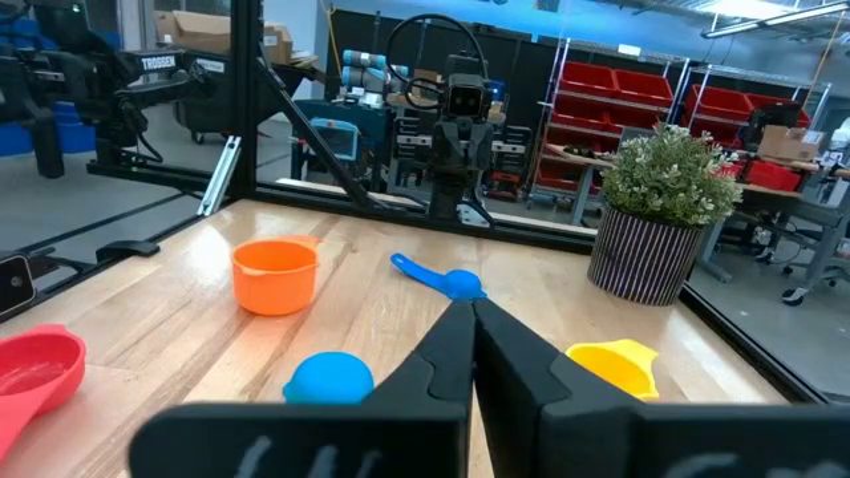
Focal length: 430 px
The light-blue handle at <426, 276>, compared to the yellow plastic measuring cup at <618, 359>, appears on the left side in the image.
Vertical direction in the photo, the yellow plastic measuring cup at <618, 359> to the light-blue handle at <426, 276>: up.
